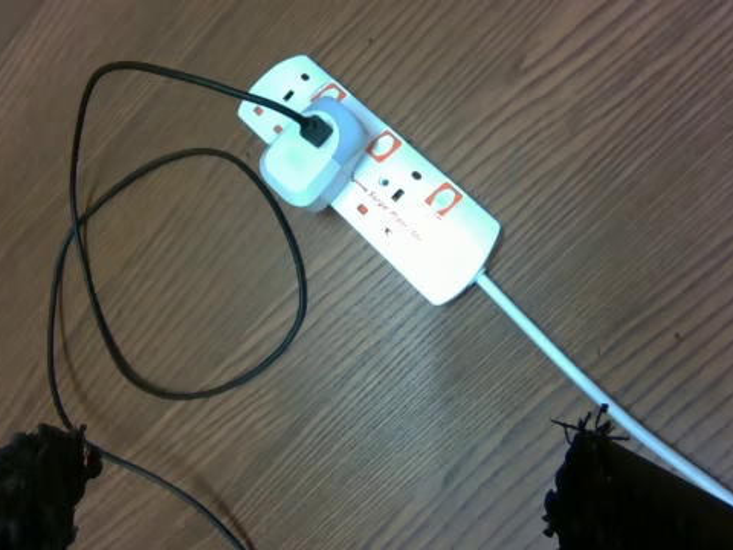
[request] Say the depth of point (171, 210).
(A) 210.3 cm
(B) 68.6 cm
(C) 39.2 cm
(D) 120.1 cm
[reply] (C)
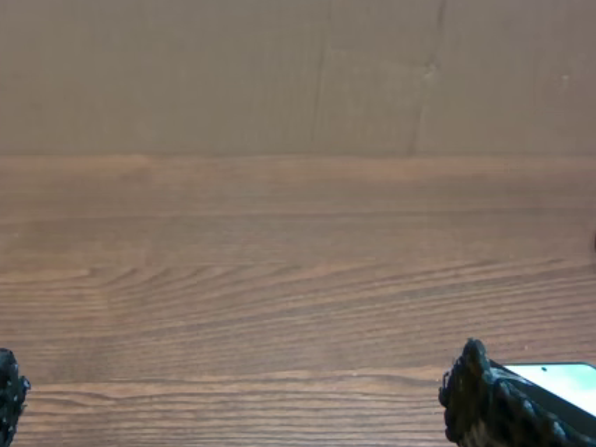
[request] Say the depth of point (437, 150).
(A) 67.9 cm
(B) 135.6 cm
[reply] (A)
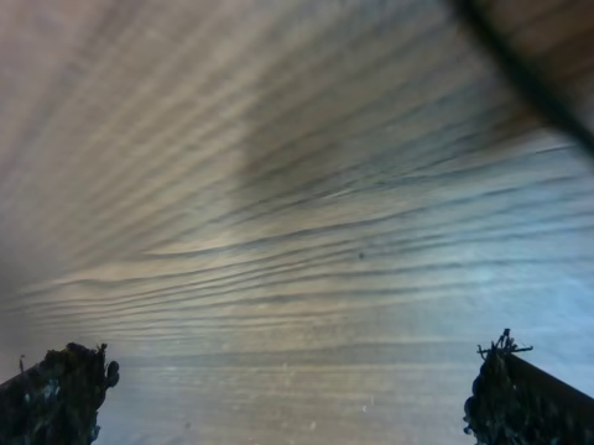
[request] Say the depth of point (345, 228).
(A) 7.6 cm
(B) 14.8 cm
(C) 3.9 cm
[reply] (B)
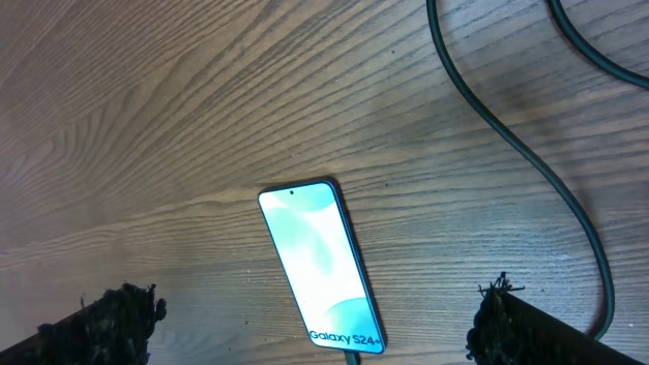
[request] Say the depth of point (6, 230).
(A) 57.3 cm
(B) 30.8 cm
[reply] (A)
